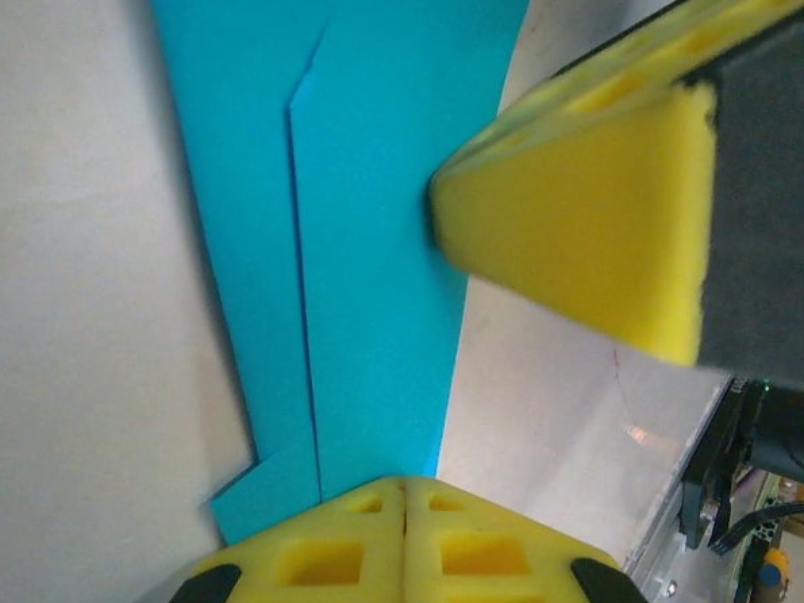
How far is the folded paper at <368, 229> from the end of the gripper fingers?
5.0cm
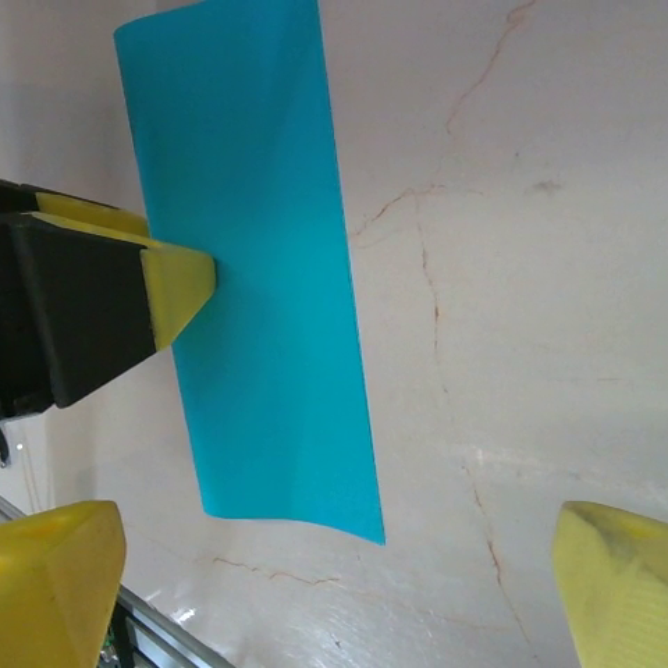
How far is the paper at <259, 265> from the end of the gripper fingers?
13.0cm
